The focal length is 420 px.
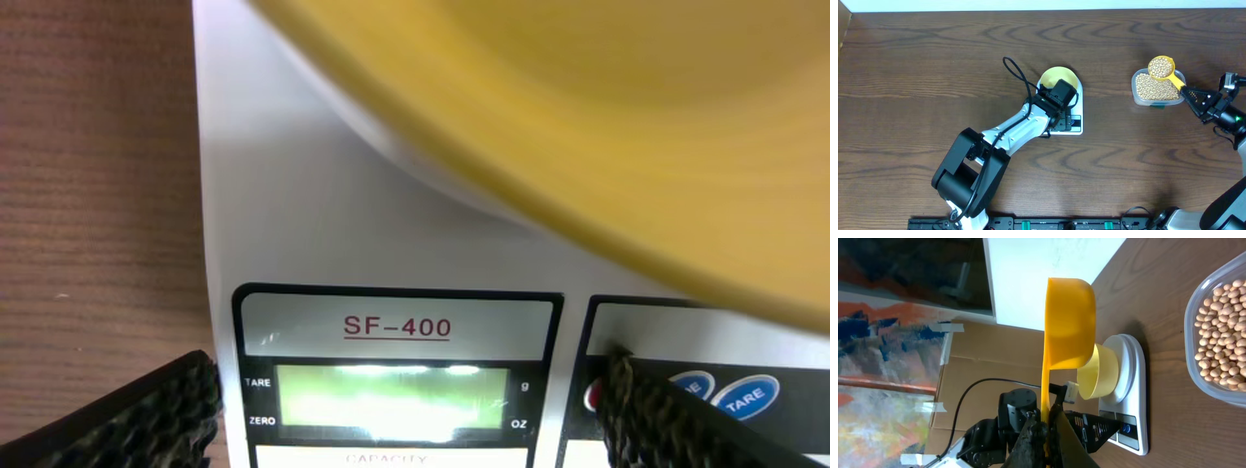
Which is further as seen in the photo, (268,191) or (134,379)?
(134,379)

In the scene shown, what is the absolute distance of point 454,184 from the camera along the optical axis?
0.077 m

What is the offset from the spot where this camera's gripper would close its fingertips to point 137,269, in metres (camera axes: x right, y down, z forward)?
(-0.071, -0.025, 0.012)

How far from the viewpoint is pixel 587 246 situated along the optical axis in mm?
80

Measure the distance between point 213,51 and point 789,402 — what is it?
0.143 m

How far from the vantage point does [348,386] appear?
93 millimetres

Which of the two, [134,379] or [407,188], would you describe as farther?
[134,379]

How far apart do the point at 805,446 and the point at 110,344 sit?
0.175m

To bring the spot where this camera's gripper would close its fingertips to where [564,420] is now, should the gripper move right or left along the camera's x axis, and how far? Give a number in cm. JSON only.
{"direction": "right", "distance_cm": 3.5}

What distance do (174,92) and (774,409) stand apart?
0.158 m

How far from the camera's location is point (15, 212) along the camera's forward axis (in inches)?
4.08

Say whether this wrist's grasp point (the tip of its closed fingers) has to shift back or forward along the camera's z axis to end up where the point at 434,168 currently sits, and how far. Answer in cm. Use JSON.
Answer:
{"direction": "back", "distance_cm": 1.9}

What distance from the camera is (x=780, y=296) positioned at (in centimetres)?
8.0

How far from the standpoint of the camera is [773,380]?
9.3 centimetres

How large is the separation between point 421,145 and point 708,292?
0.064 metres

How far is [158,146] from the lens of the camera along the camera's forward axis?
101mm

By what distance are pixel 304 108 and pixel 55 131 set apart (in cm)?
7.0

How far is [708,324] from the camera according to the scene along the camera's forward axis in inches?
3.51

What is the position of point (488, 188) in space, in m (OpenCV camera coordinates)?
(0.013, -0.008, 0.074)

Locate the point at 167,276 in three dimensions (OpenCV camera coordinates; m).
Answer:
(-0.064, 0.011, 0.107)

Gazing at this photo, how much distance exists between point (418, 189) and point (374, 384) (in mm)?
44

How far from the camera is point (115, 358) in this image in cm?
11.2

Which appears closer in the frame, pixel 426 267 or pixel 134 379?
pixel 426 267

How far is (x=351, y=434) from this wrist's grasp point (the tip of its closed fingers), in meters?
0.019

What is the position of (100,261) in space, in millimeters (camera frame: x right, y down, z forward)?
(-81, 7, 106)
